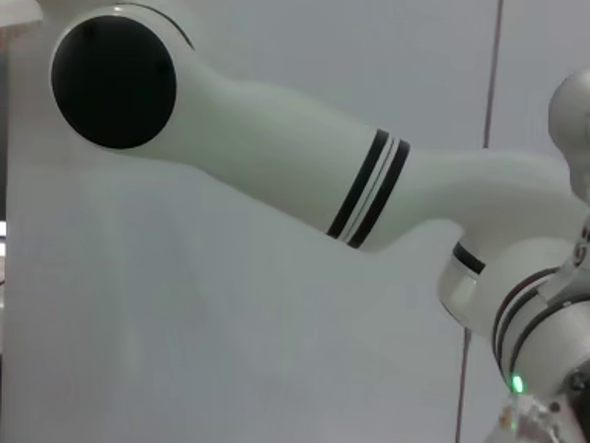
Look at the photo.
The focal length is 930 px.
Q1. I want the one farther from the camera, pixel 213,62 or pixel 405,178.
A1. Pixel 213,62

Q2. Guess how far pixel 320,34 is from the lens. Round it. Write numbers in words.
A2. Seventy-two centimetres

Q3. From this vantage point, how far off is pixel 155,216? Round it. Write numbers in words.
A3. Seventy-three centimetres

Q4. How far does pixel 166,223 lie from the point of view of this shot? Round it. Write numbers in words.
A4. Seventy-three centimetres

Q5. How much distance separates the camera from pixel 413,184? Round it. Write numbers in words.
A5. Forty-three centimetres

